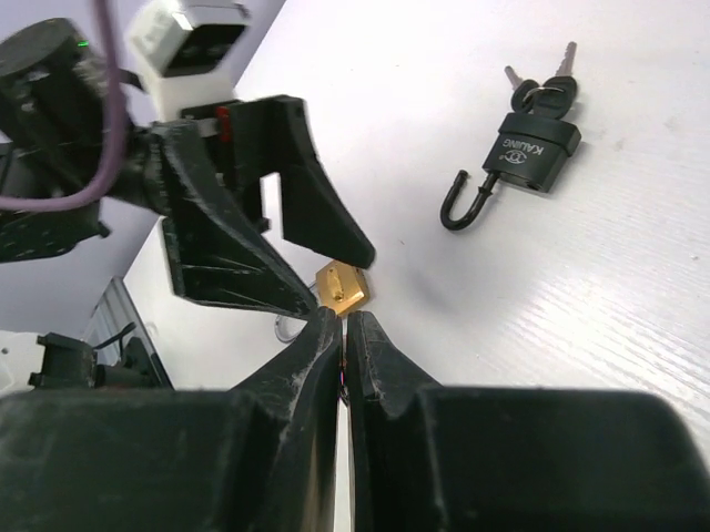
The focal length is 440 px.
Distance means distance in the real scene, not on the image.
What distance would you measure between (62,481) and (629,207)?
0.327 m

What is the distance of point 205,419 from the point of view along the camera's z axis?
1.27 inches

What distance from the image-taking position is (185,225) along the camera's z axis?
22.9 centimetres

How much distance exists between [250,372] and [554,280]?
31.5cm

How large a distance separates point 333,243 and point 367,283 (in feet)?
0.384

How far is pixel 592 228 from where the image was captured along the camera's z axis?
0.293 meters

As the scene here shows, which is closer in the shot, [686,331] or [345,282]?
[686,331]

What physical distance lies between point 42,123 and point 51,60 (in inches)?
1.38

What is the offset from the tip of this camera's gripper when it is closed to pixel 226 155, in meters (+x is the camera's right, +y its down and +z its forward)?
(-0.072, -0.082, 0.108)

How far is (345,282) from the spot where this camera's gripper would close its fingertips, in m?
0.250

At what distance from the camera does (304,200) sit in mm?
291

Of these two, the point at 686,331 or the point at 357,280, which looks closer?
the point at 686,331

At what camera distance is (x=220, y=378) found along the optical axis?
49.0 cm

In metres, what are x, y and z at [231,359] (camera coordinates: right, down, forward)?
(-0.136, 0.109, 0.489)

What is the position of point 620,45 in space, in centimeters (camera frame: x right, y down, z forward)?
(20.2, -16.3, 32.5)

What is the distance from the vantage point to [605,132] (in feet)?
1.017

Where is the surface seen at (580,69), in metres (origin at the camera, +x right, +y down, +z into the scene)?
(0.180, -0.152, 0.339)

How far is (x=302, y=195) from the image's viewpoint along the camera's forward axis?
0.954ft

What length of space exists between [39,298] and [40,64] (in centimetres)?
66.0

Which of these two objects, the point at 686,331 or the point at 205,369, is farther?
the point at 205,369

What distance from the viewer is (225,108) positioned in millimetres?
247

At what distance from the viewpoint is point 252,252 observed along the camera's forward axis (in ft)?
0.742

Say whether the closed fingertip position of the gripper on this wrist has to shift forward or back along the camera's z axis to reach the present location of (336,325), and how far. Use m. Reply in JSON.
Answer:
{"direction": "back", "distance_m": 0.026}

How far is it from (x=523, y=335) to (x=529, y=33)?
0.887ft

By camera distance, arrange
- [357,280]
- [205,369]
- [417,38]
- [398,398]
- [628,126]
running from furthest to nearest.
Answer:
[205,369], [417,38], [357,280], [628,126], [398,398]

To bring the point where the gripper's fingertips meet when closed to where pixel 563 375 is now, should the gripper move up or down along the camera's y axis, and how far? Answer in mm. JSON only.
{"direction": "down", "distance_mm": 52}

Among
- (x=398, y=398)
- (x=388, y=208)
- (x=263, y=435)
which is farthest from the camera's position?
(x=388, y=208)
